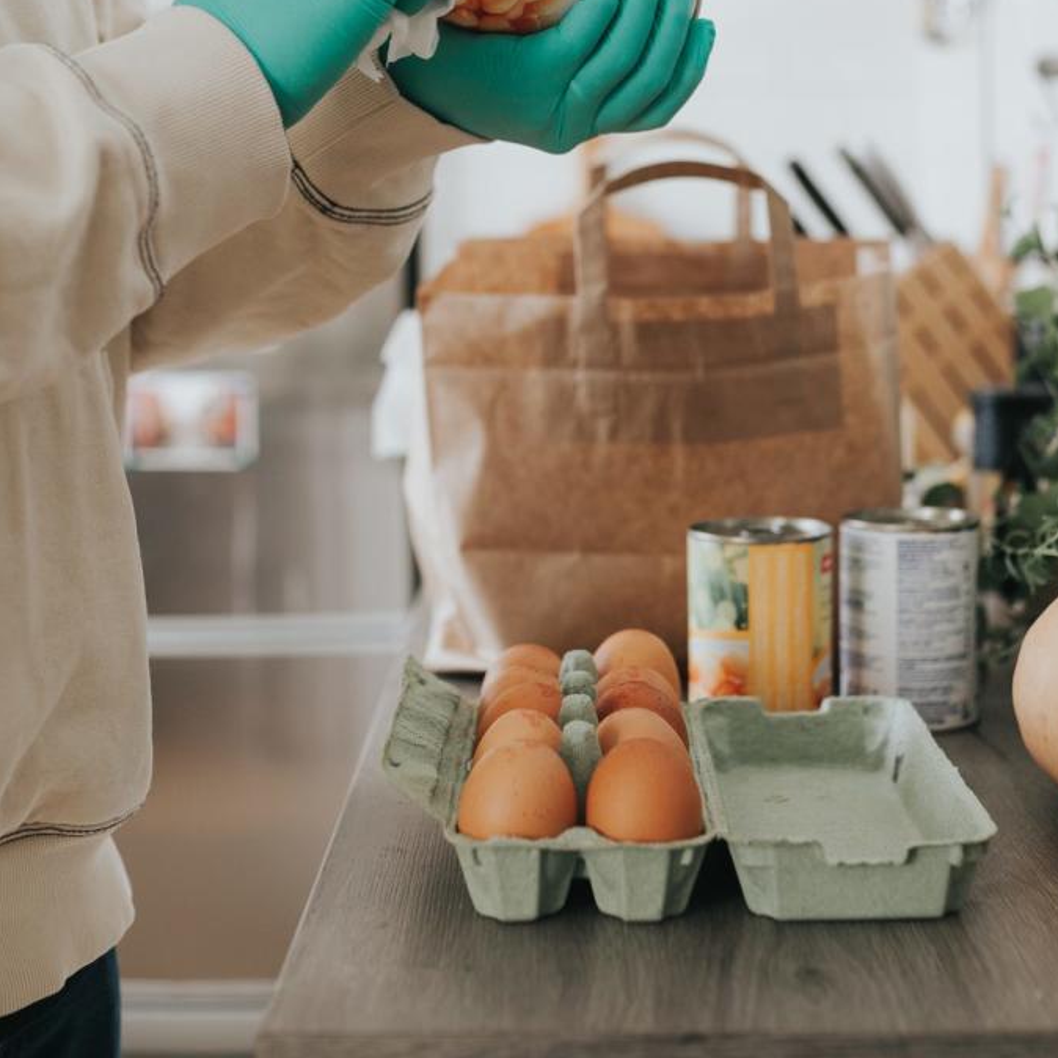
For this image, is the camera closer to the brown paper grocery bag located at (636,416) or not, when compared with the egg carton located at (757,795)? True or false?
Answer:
false
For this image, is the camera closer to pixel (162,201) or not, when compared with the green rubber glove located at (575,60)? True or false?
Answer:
true
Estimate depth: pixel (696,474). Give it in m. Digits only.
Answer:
1.222
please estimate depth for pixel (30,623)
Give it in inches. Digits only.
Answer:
35.3
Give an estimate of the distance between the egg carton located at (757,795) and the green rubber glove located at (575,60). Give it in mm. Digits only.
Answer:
330
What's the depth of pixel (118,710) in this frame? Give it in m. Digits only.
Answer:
0.950
